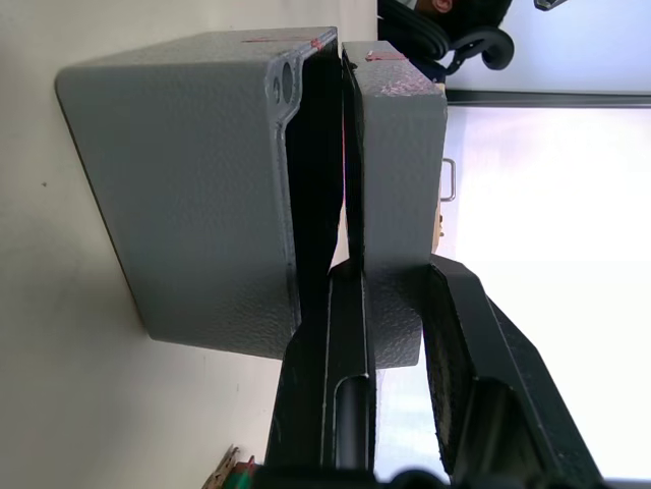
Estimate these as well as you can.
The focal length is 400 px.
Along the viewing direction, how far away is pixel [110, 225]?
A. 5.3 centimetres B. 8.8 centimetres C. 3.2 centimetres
B
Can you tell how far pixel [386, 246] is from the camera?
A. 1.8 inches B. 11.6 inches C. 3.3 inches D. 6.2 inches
C
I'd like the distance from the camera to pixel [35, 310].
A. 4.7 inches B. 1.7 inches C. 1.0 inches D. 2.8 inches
D
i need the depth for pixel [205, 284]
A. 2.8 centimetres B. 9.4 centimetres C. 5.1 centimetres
B
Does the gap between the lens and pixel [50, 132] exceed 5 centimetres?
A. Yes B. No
A
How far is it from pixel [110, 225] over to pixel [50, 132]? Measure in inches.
0.9 inches.
